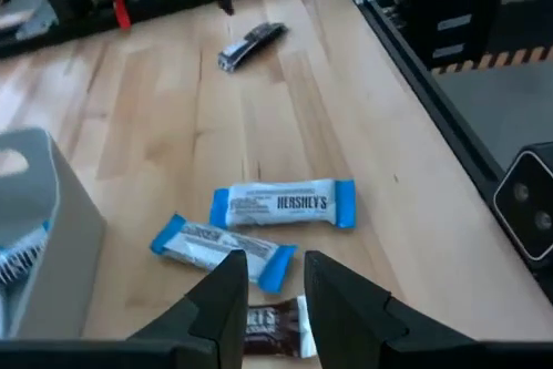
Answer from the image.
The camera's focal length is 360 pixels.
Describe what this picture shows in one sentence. A black two-fingered gripper is over a wooden table with several wrapped candy bars on it and a grey bin at the left.
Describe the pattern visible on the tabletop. Wood grain in joined strips
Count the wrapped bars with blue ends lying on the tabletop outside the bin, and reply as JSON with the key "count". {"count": 2}
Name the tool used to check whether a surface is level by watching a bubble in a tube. A spirit level
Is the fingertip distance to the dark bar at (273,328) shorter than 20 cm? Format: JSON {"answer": true}
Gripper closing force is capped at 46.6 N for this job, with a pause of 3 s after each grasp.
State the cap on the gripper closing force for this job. 46.6 N
